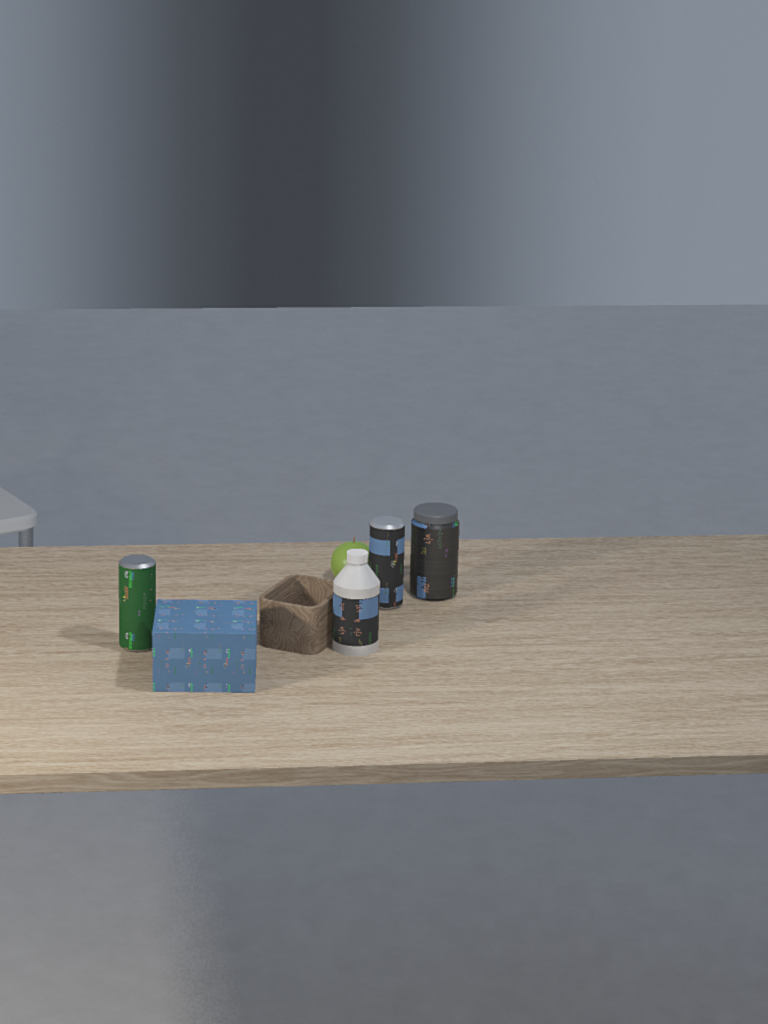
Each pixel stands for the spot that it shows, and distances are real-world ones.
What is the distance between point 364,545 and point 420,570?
111 mm

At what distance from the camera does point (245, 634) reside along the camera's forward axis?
12.509 ft

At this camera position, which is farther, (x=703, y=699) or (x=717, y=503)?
(x=717, y=503)

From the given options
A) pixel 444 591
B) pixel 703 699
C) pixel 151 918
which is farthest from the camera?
pixel 151 918

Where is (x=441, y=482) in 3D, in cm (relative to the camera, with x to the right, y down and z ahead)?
(14.4, -7.4, 694.4)

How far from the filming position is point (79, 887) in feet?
15.645

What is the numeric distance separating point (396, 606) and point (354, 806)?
103.1cm

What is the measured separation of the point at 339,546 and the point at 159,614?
1.506ft

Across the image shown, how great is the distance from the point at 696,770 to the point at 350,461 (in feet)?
11.408

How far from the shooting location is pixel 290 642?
398.5 centimetres

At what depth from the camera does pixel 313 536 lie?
257.18 inches

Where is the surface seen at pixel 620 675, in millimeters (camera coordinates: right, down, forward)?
(336, 232, 3936)

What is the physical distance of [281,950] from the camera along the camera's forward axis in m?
4.568

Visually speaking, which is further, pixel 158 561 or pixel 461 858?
pixel 461 858

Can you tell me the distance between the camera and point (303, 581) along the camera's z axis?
408.5cm

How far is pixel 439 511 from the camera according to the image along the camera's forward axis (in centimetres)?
417.6

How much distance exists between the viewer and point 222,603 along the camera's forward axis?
392.0 centimetres

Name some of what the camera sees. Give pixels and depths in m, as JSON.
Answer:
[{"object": "bottle", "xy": [356, 607], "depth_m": 3.958}, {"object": "can", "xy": [388, 559], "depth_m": 4.131}]
